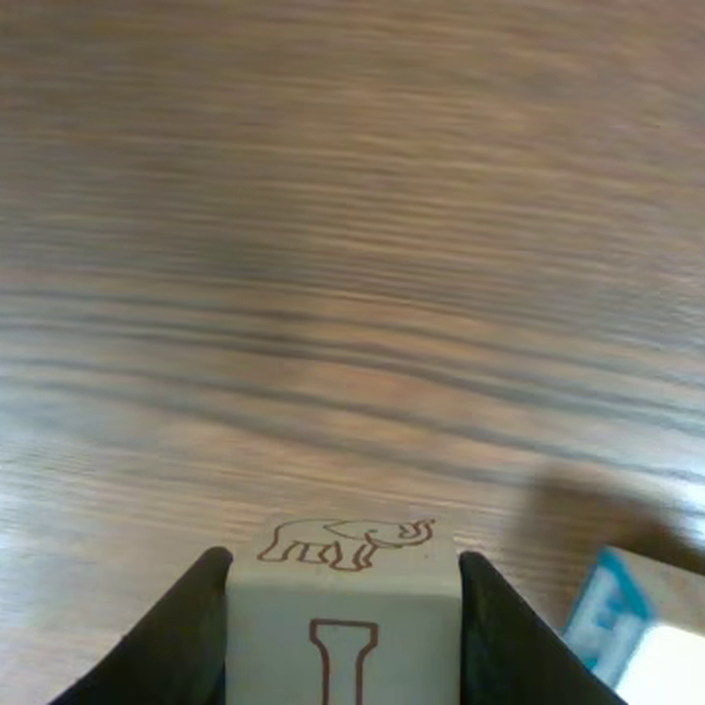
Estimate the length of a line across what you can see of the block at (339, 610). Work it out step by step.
Real span ~ 2.9 cm
Edges: (228, 610), (461, 610)
Span in pixels = 461 - 228 = 233 px
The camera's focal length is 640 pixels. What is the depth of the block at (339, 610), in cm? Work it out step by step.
Distance from the camera = focal length * real span / span in pixels = 640 * 2.9 / 233 = 8.0 cm
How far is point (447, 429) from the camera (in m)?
0.149
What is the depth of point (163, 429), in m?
0.154
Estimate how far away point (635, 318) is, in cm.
14.1
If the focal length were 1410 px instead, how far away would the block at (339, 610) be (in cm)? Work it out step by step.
Distance from the camera = focal length * real span / span in pixels = 1410 * 2.9 / 233 = 17.5 cm
